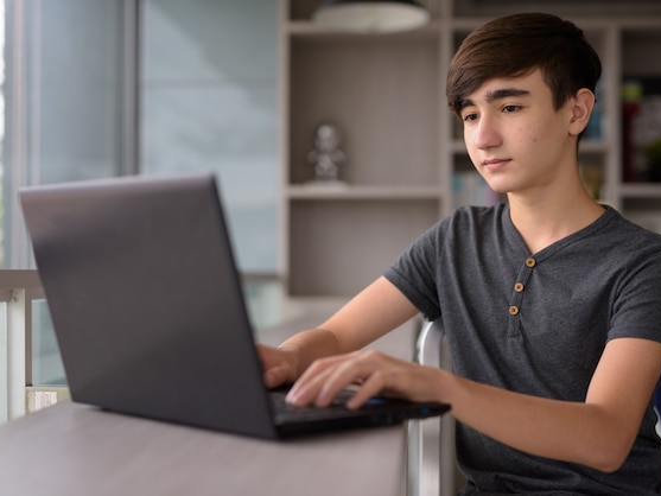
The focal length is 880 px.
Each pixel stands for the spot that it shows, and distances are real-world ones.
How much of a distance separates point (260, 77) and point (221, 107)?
21 centimetres

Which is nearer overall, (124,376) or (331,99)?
(124,376)

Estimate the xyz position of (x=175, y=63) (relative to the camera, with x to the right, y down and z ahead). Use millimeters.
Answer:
(-673, -799, 3827)

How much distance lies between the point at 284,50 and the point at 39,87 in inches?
46.3

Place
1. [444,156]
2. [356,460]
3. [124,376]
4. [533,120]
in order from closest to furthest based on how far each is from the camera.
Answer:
1. [356,460]
2. [124,376]
3. [533,120]
4. [444,156]

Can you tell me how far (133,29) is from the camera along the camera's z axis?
374 centimetres

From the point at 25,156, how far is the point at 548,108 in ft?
6.00

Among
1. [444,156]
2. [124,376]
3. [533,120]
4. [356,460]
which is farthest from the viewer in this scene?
[444,156]

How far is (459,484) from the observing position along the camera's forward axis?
11.2ft

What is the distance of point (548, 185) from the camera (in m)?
1.31

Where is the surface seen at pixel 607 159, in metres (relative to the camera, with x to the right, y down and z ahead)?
(1.12, -0.36, 3.58)

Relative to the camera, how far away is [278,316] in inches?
147

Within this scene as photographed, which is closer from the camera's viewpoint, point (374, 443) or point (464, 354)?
point (374, 443)

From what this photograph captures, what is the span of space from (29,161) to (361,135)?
5.32 feet

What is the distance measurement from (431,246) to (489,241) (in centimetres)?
10

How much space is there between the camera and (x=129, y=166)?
3.71 meters

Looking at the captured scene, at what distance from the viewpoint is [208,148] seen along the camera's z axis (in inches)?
151

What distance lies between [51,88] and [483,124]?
1.95 m

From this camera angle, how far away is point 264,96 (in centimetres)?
383

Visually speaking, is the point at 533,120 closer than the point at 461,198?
Yes

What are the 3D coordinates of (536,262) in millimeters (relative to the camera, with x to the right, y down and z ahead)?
(301, 22, 1292)

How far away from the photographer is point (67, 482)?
0.71 metres

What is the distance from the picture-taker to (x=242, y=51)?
3.83 meters
